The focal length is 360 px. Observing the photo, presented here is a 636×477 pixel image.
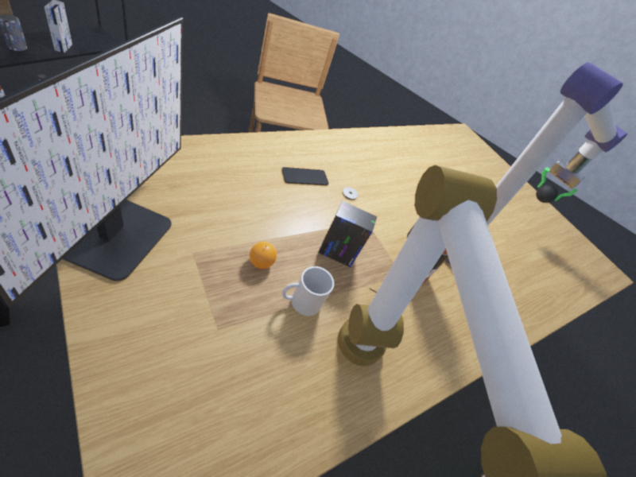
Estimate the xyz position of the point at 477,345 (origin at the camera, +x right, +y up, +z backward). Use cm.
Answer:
(22.3, -15.0, -50.0)

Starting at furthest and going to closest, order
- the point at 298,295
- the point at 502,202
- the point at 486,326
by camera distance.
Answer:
the point at 502,202
the point at 298,295
the point at 486,326

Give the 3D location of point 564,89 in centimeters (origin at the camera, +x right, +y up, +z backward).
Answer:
(50.2, 30.3, -72.6)

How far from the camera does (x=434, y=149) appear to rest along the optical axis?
1638 millimetres

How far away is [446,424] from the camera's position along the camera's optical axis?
166.6 cm

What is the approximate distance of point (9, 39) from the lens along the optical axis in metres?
1.487

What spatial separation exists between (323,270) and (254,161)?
531 millimetres

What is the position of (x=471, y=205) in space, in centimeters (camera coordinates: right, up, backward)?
(24.1, 5.2, -56.1)

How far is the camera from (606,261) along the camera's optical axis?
4.798 feet

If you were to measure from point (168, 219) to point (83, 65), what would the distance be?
17.67 inches

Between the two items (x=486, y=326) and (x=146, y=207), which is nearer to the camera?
(x=486, y=326)

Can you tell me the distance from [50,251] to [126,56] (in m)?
0.378

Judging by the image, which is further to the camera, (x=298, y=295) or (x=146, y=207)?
(x=146, y=207)

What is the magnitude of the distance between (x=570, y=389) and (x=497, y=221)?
1.306m

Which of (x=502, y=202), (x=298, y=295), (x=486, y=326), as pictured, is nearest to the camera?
(x=486, y=326)

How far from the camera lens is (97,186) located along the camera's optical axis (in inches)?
27.86

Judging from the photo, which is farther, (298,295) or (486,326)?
(298,295)

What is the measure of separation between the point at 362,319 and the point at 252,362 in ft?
0.844

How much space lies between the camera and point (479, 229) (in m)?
0.544

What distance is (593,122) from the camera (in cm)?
85.5

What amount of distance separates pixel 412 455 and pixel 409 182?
1162 mm

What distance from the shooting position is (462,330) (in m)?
1.011

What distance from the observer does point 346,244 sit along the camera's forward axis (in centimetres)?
97.7
